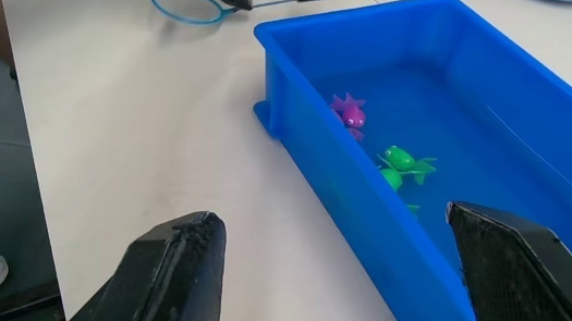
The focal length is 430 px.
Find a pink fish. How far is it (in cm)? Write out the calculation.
Pixel: (349, 107)
Opposite edges: (332, 103), (364, 116)
Size in the image = √((364 - 332)² + (116 - 103)²) = 35 px
True size ≈ 2.9 cm
Distance = focal length · true size / size in the image = 430 · 2.9 / 35 = 35.6 cm
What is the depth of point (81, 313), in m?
0.060
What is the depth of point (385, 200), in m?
0.230
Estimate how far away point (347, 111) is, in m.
0.351
